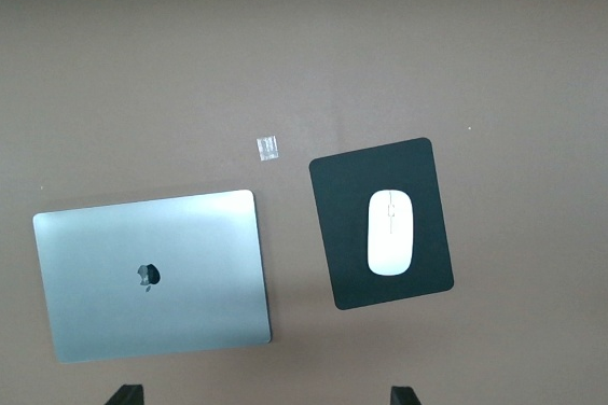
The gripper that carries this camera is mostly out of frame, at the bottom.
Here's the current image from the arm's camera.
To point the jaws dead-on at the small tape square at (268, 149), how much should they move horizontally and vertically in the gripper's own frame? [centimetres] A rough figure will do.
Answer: 2 left, then 15 up
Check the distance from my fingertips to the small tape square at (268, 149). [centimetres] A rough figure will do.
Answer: 43
